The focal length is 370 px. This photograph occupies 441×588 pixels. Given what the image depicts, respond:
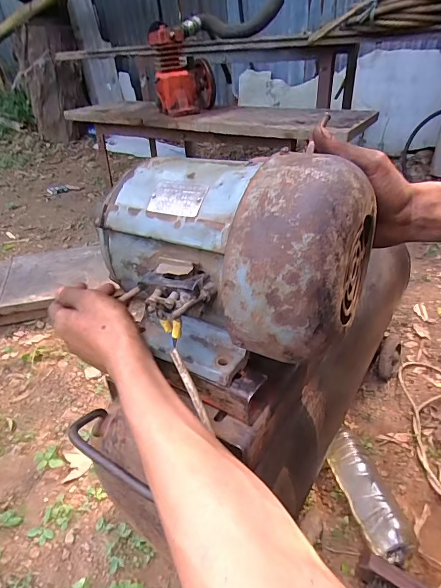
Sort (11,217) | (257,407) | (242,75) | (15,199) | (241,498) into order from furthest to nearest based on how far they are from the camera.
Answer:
(242,75) → (15,199) → (11,217) → (257,407) → (241,498)

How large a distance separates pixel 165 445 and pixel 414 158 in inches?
93.65

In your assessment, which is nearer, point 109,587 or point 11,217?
point 109,587

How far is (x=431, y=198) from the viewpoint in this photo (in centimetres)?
33.2

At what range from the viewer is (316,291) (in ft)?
0.797

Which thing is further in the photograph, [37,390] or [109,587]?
[37,390]

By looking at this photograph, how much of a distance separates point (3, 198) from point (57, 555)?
1.708 meters

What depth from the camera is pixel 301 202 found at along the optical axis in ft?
0.784

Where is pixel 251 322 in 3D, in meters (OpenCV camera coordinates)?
(0.023, 0.020, 0.268)

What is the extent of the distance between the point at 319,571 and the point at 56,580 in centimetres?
47.6

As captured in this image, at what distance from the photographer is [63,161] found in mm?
2308

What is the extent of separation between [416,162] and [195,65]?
152.8 cm

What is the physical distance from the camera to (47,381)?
0.808 m

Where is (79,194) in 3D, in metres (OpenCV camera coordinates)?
(-0.684, -0.482, 1.811)

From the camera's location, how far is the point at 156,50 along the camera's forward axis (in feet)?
3.491

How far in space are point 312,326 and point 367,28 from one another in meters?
1.001

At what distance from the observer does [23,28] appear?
2.132 m

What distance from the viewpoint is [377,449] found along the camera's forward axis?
65.3cm

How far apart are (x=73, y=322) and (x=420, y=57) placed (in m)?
2.231

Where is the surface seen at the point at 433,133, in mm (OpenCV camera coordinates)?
(1157, -875, 2025)

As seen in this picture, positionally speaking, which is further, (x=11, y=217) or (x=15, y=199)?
(x=15, y=199)

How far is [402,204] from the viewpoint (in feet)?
1.067

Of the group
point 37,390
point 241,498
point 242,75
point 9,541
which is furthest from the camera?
point 242,75
